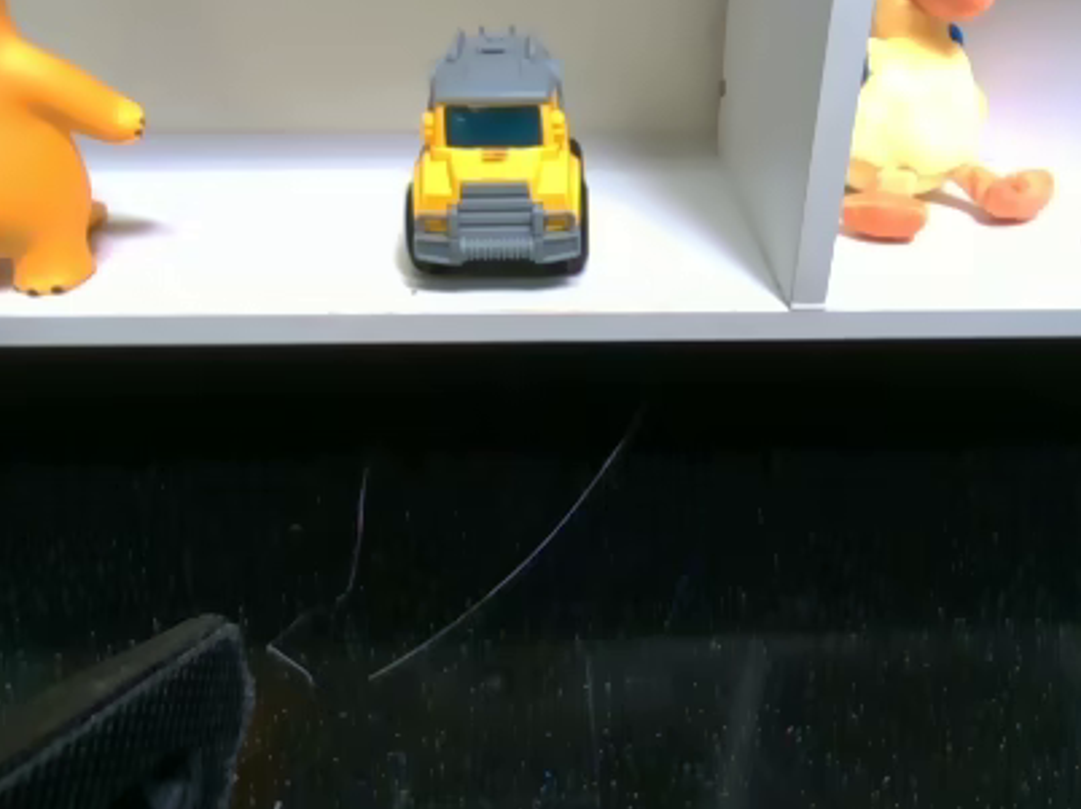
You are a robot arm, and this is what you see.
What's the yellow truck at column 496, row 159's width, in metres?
Best guess: 0.052 metres.
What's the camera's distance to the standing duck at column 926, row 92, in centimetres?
The depth is 33.6 centimetres.
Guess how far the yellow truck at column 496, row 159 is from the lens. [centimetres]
The camera is 28.0 centimetres from the yellow truck at column 496, row 159.
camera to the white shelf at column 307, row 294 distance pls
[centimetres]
Estimated at 29.7 centimetres.
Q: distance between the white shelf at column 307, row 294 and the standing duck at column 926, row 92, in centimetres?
Somewhere around 24.4 centimetres.
